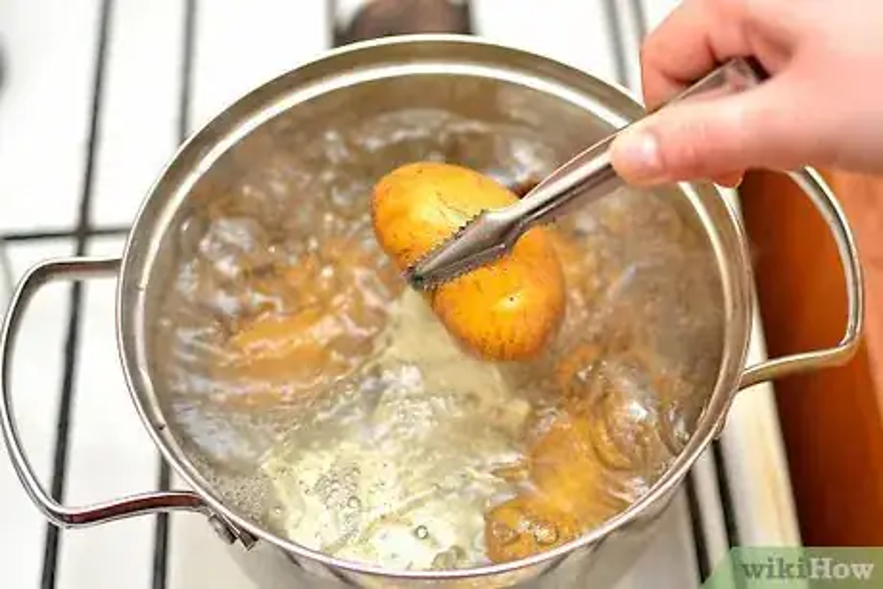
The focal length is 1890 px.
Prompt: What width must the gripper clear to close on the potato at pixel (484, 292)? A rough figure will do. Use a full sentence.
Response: The potato at pixel (484, 292) is approximately 5 centimeters in width.

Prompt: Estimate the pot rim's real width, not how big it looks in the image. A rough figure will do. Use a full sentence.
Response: The pot rim is roughly 22 centimeters across.

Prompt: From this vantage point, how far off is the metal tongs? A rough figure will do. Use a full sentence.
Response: In this image, the depth of the metal tongs is roughly 58 centimeters.

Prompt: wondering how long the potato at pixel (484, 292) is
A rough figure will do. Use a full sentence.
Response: Judging from the image, the potato at pixel (484, 292) is about 8 centimeters long.

